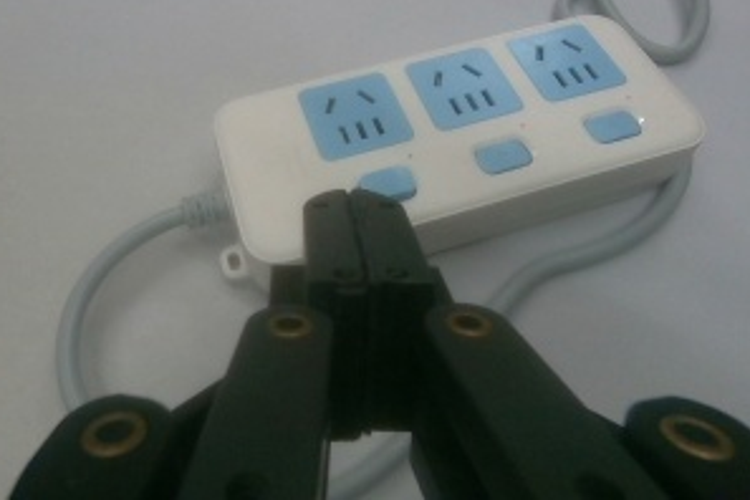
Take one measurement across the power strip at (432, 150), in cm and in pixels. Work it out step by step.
Real size ≈ 16.4 cm
Opposite edges: (229, 201), (676, 91)
Size in pixels = √((676 − 229)² + (201 − 91)²) = 460 px
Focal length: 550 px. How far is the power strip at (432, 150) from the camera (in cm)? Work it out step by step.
Depth = focal length × real size ÷ size in pixels = 550 × 16.4 ÷ 460 = 19.6 cm
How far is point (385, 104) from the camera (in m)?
0.20
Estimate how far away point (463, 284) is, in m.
0.19
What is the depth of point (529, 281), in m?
0.19
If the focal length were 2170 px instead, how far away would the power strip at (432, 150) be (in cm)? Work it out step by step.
Depth = focal length × real size ÷ size in pixels = 2170 × 16.4 ÷ 460 = 77.4 cm
